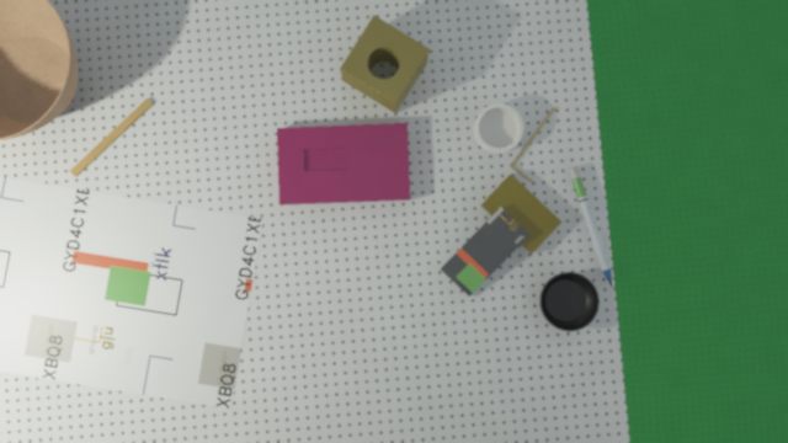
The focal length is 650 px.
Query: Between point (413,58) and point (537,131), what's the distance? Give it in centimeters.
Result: 16.2 cm
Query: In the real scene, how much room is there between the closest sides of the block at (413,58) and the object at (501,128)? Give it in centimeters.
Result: 7.9 cm
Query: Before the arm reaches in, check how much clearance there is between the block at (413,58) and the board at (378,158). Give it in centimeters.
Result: 1.4 cm
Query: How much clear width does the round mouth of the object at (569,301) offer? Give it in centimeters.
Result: 6.0 cm
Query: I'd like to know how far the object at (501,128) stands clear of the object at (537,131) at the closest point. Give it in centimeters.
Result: 1.0 cm
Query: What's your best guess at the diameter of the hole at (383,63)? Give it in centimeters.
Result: 3.4 cm
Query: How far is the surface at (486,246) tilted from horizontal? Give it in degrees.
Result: 9 degrees
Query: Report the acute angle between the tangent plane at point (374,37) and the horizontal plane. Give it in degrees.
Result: 0 degrees
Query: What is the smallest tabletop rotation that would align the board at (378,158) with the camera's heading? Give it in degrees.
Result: 88 degrees
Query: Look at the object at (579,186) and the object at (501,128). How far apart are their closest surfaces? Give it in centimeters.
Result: 6.3 cm
